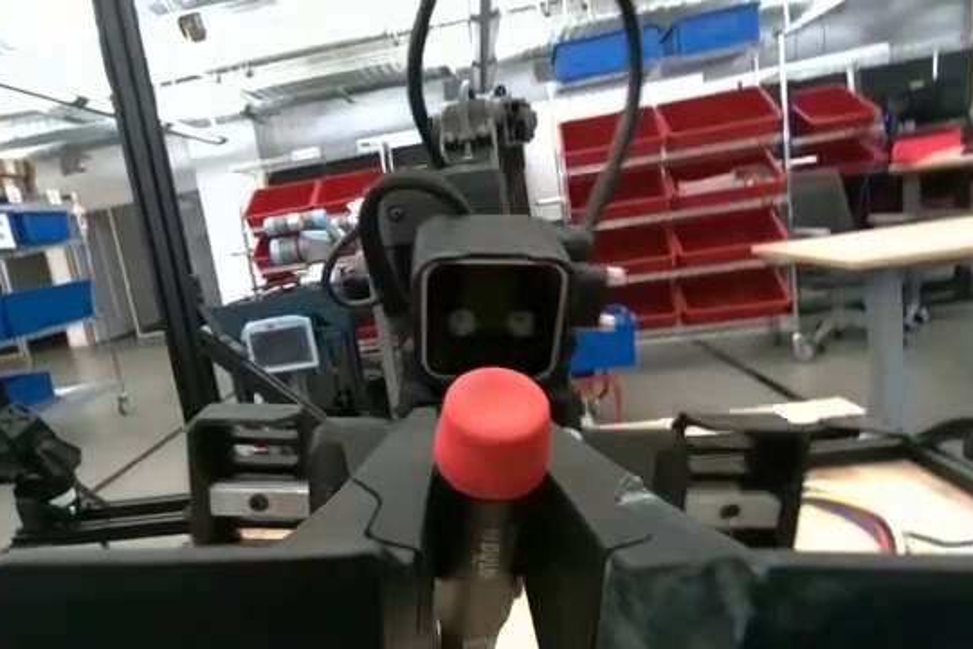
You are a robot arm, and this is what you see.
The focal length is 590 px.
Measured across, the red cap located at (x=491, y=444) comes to 0.014 meters.
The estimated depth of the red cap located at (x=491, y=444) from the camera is 0.068 meters.
